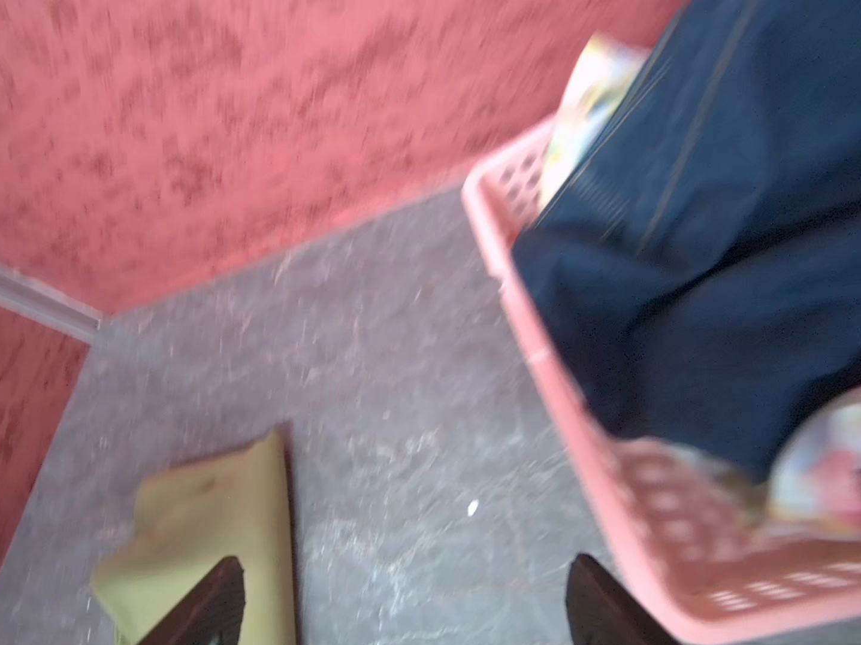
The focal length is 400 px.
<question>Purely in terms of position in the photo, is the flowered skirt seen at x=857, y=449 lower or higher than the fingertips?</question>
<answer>Higher</answer>
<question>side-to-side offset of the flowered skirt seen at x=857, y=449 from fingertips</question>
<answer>Right 16.7 centimeters</answer>
